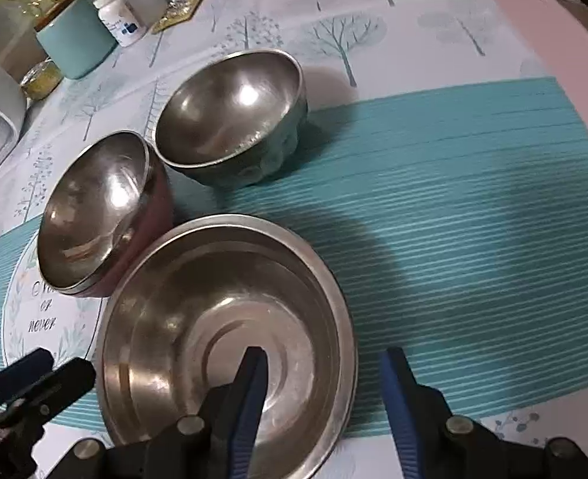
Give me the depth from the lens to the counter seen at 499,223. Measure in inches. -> 7.5 inches
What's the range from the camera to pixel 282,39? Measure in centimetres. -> 33.3 centimetres
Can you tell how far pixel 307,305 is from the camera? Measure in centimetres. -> 18.7 centimetres
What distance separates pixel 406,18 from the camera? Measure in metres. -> 0.297 metres
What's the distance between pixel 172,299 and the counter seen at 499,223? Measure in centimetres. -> 20.2 centimetres
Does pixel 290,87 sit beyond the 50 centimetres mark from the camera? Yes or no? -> no
